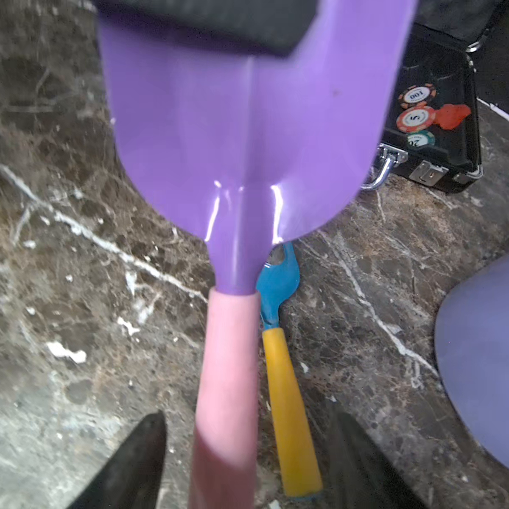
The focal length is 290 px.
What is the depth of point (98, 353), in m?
0.213
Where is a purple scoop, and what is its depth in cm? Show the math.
Pixel: (257, 161)
Edges: (120, 158), (378, 141)
Apparent size = √((378 - 120)² + (158 - 141)²) = 259 px
Physical size ≈ 7.4 cm
Distance from the camera = focal length × physical size / apparent size = 290 × 7.4 / 259 = 8.3 cm
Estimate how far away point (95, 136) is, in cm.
28.8
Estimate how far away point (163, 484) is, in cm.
18.7
